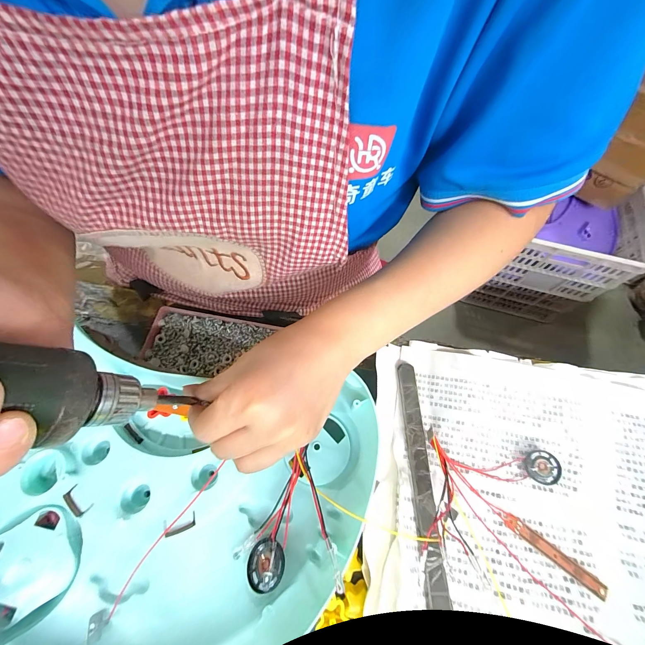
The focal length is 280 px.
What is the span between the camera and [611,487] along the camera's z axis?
25.1cm

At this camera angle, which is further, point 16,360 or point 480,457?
point 480,457

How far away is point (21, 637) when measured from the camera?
17.2 centimetres

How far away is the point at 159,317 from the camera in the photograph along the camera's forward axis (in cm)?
30.7

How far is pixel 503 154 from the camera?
6.56 inches

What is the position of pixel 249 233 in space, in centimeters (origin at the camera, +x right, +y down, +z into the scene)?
(-4.6, -5.6, 17.5)

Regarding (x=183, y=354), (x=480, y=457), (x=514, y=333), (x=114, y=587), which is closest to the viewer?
(x=114, y=587)

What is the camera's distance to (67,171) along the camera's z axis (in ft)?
0.477

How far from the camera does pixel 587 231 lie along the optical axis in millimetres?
884

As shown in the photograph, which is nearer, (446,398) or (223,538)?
(223,538)

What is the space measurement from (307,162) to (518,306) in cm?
118.8

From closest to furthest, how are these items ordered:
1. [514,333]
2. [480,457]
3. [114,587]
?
1. [114,587]
2. [480,457]
3. [514,333]

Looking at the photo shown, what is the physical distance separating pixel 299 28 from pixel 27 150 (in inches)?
5.63

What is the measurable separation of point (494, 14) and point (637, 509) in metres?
0.378

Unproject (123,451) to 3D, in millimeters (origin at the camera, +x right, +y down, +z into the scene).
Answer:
(-159, 103, 223)

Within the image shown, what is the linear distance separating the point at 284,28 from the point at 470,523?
0.345 m

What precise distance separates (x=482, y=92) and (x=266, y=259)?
155mm

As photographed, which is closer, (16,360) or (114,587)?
(16,360)

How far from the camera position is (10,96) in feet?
0.390

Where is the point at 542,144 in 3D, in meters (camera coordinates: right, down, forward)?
(0.126, -0.102, 0.161)

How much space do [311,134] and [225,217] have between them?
0.216ft

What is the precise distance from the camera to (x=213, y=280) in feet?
0.783

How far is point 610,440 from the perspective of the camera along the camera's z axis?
26.2 cm
